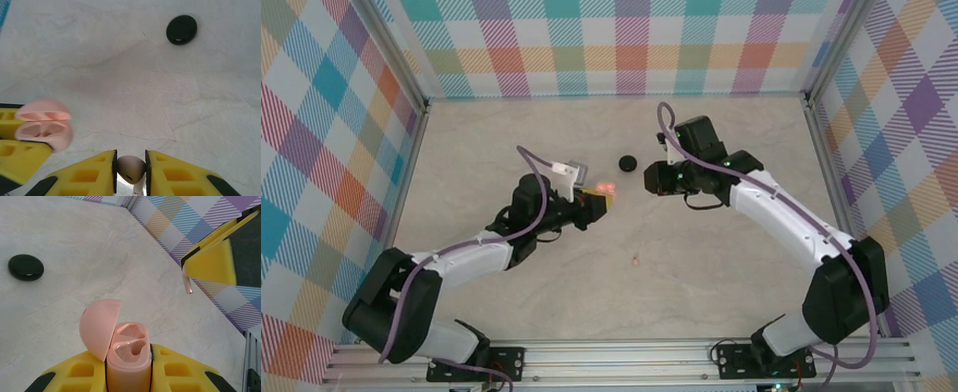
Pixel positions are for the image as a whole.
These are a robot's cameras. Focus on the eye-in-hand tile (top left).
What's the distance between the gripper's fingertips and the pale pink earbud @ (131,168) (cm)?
0.7 cm
